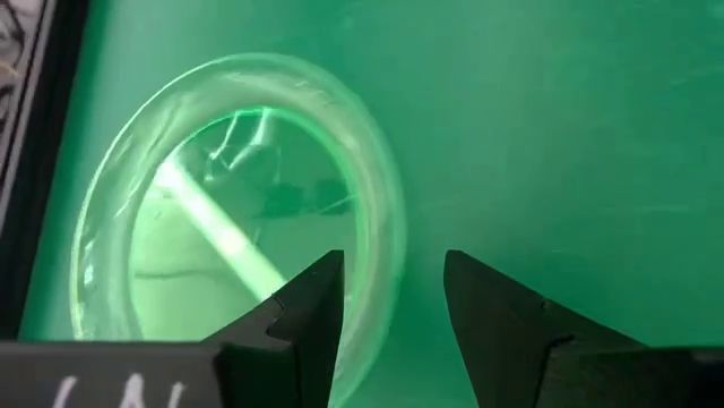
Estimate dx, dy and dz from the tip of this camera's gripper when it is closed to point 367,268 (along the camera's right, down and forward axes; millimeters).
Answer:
(-10, 1, 15)

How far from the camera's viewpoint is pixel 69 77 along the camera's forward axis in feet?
0.709

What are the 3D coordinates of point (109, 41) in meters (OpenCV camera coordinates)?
(-0.147, -0.096, 0.209)

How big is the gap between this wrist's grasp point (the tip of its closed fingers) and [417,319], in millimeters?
19

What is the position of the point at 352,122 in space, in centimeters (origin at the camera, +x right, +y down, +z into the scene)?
(-0.5, -3.2, 13.7)

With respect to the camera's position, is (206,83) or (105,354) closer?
(105,354)

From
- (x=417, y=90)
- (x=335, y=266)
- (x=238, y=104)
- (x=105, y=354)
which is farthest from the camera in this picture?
(x=238, y=104)

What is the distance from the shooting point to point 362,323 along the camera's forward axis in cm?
12.2

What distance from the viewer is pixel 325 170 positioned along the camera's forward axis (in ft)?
0.452

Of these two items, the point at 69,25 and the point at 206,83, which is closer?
the point at 206,83

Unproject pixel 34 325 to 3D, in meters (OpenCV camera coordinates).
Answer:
(-0.171, 0.061, 0.188)

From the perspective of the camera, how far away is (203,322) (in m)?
0.147

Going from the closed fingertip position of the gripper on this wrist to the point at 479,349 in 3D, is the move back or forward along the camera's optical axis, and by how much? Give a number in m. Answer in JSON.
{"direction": "back", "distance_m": 0.022}

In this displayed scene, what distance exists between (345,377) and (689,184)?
0.375ft

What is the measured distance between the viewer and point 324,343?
0.250 ft

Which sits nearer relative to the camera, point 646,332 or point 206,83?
point 646,332

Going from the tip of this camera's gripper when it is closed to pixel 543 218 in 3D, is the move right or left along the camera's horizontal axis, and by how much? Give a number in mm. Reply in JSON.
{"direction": "right", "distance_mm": 43}

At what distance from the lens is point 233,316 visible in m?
0.142

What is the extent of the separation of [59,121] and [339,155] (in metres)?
0.187

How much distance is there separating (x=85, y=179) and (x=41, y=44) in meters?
0.089

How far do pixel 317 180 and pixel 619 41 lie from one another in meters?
0.106

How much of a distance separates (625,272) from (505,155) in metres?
0.046

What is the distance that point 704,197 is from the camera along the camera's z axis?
0.309 ft

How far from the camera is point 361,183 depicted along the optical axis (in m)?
0.131

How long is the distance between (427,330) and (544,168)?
0.201 feet

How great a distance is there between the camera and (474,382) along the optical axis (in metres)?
0.093

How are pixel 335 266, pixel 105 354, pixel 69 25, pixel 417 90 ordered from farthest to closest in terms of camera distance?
pixel 69 25
pixel 417 90
pixel 335 266
pixel 105 354
